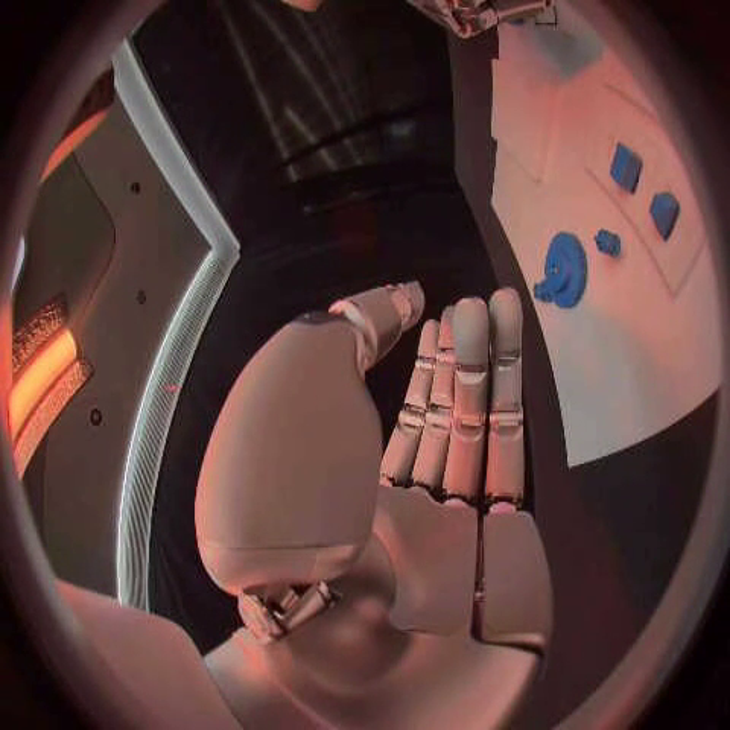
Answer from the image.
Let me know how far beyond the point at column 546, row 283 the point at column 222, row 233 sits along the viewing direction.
Around 107.4 centimeters deeper.

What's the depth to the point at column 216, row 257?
118.9 centimeters from the camera.

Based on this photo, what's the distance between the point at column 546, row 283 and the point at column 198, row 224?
Roughly 181.6 centimeters.

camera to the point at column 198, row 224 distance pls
105.2 centimeters or so.

